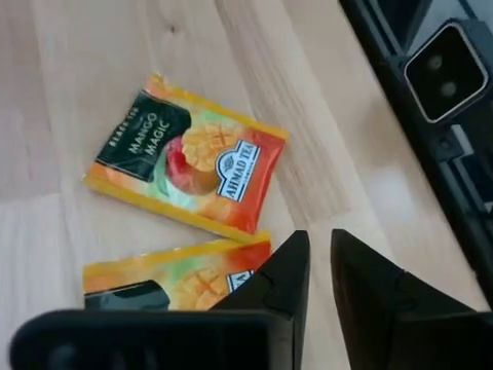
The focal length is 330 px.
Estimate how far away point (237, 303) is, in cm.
6.1
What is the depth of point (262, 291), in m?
0.07
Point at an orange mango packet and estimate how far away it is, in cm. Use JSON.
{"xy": [188, 157], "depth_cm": 15.4}
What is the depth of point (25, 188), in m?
0.13
